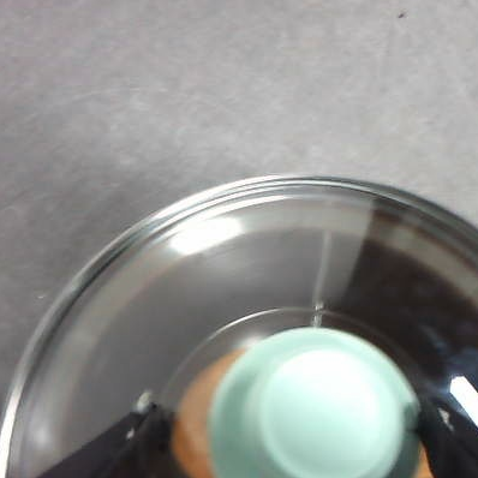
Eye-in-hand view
Does the extended centerline of the gripper come within 0.77 inches of the orange-brown potato? no
How far should I advance the hand so its fingertips are level with the orange-brown potato? Something like 1.5 inches.
how far r the fingers from the knob Close to 0.7 inches.
